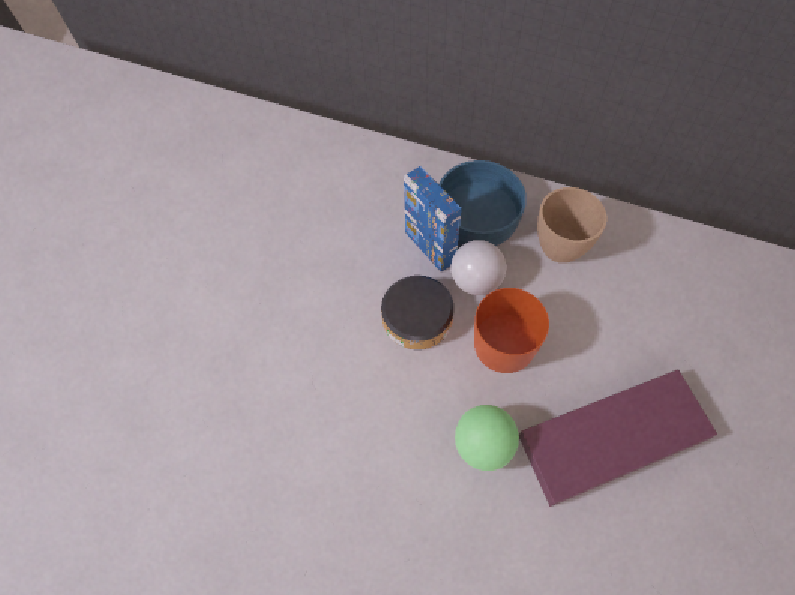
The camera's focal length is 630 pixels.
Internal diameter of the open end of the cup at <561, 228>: 7.4 cm
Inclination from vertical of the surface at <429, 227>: 0 degrees
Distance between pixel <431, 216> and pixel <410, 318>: 12.0 cm
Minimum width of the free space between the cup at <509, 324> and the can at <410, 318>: 2.7 cm
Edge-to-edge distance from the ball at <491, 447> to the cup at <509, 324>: 4.9 cm
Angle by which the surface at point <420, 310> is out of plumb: 90 degrees
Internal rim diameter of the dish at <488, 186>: 10.8 cm
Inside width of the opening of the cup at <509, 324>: 7.9 cm
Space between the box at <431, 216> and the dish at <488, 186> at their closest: 1.4 cm
